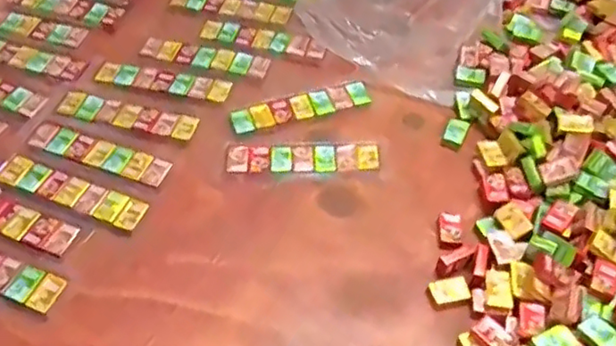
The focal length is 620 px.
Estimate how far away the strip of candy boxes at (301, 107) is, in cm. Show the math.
Opposite edges: (230, 122), (367, 90)
True span ~ 11.8 cm
Span in the image = sqrt((367 - 230)**2 + (122 - 90)**2) = 141 px
Depth = focal length * true span / span in the image = 620 * 11.8 / 141 = 51.9 cm
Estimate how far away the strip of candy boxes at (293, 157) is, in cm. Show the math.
Opposite edges: (226, 159), (380, 156)
True span ~ 12.1 cm
Span in the image = sqrt((380 - 226)**2 + (159 - 156)**2) = 154 px
Depth = focal length * true span / span in the image = 620 * 12.1 / 154 = 48.7 cm
